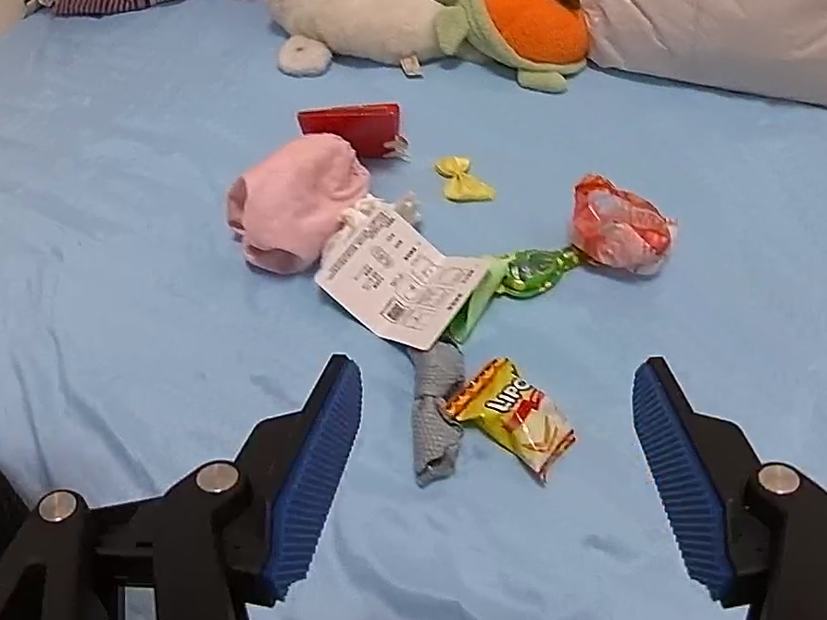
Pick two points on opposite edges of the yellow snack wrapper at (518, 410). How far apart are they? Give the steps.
Actual size ≈ 4.5 cm
Endpoints: (495, 442), (535, 388)
Apparent size = √((535 − 495)² + (442 − 388)²) = 67 px
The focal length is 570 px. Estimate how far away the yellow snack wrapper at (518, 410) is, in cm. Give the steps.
Distance = focal length × actual size / apparent size = 570 × 4.5 / 67 = 38.3 cm
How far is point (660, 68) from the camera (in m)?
0.687
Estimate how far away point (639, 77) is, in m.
0.711
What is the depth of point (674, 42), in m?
0.655
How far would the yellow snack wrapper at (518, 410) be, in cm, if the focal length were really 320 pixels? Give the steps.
Distance = focal length × actual size / apparent size = 320 × 4.5 / 67 = 21.5 cm
